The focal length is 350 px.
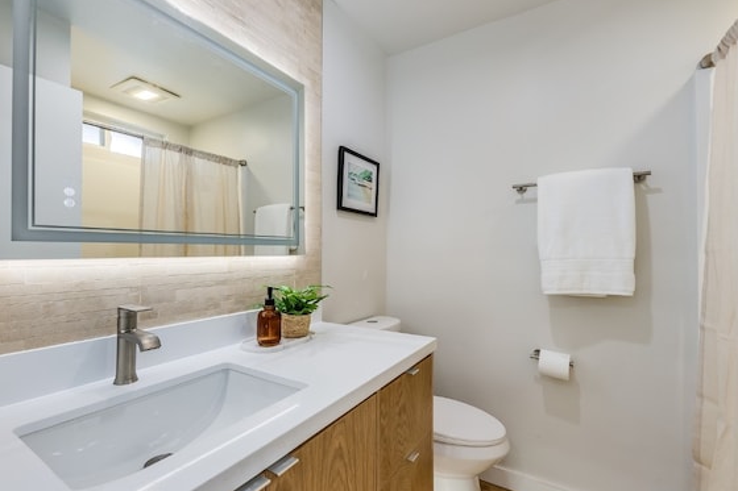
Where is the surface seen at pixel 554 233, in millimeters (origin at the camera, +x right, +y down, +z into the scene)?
(799, -49, 1536)

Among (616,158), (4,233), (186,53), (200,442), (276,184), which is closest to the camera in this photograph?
(200,442)

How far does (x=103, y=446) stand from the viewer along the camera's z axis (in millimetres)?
660

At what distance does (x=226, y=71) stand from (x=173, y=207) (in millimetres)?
491

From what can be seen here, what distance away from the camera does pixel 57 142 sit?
2.45 feet

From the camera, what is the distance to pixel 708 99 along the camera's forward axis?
135 cm

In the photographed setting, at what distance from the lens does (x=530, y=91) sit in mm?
1721

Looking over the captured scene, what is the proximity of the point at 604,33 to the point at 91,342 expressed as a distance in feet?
7.14

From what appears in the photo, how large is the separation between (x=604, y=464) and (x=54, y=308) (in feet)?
6.68

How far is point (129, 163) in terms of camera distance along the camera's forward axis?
2.88 feet

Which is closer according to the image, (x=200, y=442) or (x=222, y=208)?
(x=200, y=442)

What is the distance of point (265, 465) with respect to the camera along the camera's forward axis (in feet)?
1.76

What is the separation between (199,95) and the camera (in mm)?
1059

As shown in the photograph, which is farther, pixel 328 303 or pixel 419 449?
pixel 328 303

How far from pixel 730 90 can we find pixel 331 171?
1.42 m

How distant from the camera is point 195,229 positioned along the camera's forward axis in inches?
40.8

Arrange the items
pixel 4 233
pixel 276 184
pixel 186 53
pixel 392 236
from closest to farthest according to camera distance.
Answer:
1. pixel 4 233
2. pixel 186 53
3. pixel 276 184
4. pixel 392 236

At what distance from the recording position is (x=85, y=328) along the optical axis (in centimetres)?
78

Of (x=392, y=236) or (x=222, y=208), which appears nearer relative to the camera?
(x=222, y=208)

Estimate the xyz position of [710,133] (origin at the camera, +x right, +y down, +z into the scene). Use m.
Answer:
(1.22, -0.40, 1.29)

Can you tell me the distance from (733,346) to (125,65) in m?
1.88

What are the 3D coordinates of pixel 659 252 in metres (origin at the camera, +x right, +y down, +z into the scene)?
(1.18, 0.03, 1.45)

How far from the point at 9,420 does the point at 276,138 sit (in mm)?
1057
